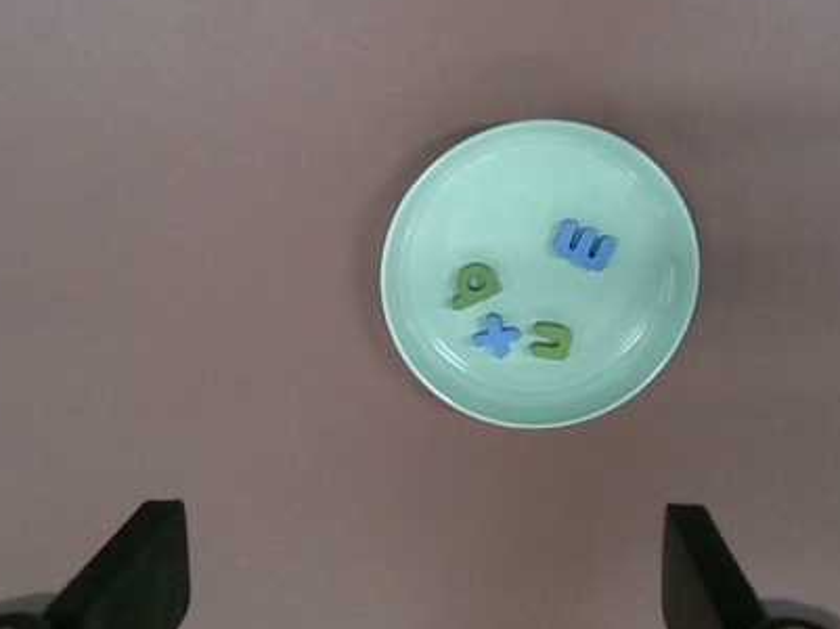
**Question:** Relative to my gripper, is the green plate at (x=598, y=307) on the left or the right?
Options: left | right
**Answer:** right

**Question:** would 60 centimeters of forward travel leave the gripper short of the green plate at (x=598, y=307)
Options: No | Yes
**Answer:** No

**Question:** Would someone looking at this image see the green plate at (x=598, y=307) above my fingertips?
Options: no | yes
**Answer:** yes

